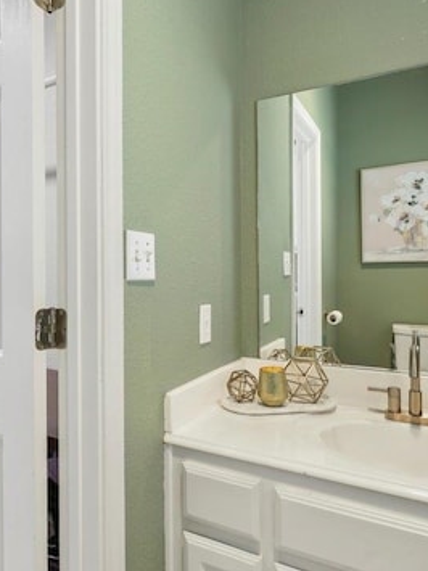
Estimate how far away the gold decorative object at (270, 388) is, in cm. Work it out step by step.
Endpoints: (272, 365), (272, 407)
True size: about 12.5 cm
Size in pixels = 407 - 365 = 42 px
Focal length: about 470 px
Distance from the camera = focal length * true size / size in pixels = 470 * 12.5 / 42 = 139.9 cm
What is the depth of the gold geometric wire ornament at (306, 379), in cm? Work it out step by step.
Endpoints: (307, 356), (307, 404)
True size: about 14.9 cm
Size in pixels = 404 - 356 = 48 px
Distance from the camera = focal length * true size / size in pixels = 470 * 14.9 / 48 = 145.9 cm
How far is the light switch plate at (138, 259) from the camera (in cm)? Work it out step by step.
Endpoints: (139, 231), (140, 282)
True size: about 11.9 cm
Size in pixels = sqrt((140 - 139)^2 + (282 - 231)^2) = 51 px
Distance from the camera = focal length * true size / size in pixels = 470 * 11.9 / 51 = 109.7 cm
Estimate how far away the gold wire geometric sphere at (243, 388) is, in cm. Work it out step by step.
Endpoints: (241, 369), (241, 403)
True size: about 10.5 cm
Size in pixels = 403 - 369 = 34 px
Distance from the camera = focal length * true size / size in pixels = 470 * 10.5 / 34 = 145.1 cm
